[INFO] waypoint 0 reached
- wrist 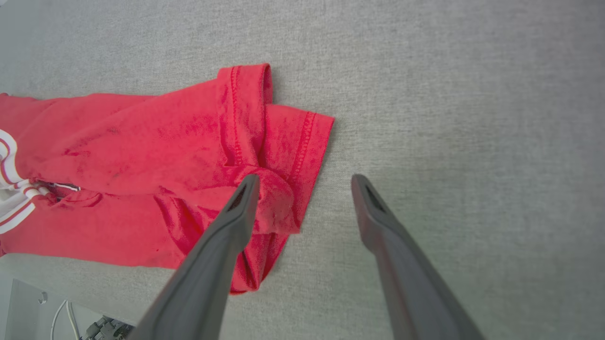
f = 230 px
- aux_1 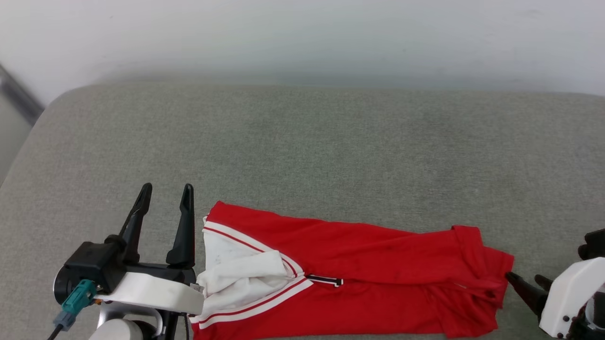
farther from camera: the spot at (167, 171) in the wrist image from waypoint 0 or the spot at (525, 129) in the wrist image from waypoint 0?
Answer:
The spot at (167, 171) in the wrist image from waypoint 0.
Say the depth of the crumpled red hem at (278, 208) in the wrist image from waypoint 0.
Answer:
0.140 m.
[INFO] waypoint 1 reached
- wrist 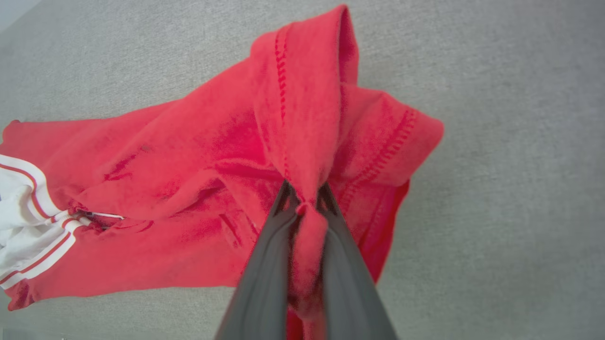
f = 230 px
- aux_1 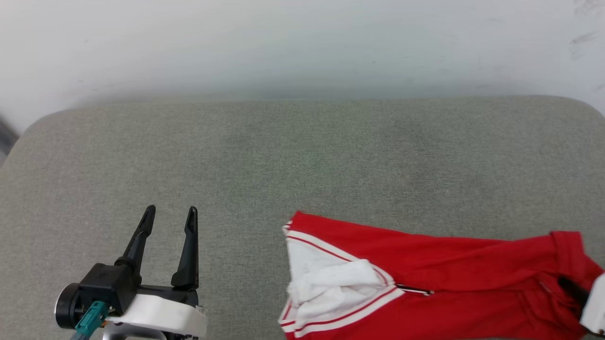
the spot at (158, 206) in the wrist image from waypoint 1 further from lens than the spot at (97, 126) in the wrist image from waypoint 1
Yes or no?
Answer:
No.
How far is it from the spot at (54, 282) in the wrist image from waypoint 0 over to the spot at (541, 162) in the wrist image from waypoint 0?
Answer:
0.424 m.
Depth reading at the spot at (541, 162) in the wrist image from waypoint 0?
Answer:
0.120 m.
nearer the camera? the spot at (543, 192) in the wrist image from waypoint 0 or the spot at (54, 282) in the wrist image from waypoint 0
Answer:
The spot at (543, 192) in the wrist image from waypoint 0.
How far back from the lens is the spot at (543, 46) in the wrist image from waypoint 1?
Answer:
0.134 m.
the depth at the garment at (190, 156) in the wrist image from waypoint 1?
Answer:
0.166 m.
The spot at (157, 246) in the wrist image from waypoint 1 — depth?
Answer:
0.185 m.
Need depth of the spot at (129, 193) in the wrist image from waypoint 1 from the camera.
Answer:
0.187 m.
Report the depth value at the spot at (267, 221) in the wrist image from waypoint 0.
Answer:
0.134 m.
